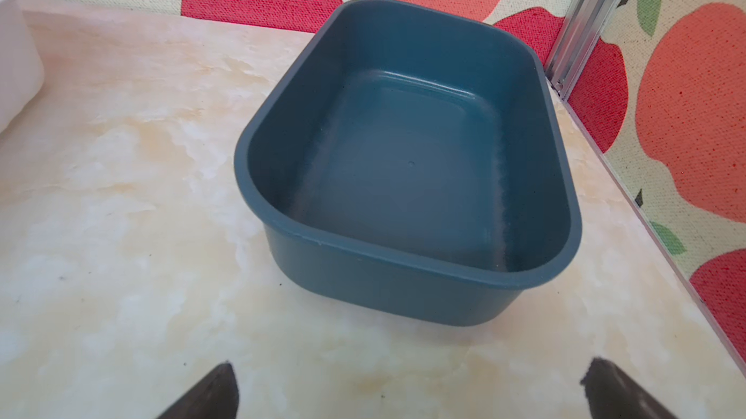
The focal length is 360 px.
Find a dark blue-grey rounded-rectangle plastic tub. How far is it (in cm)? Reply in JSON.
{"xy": [405, 178], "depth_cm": 25.6}
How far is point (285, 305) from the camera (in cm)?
18.2
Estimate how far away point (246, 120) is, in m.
0.269
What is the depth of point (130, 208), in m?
0.201
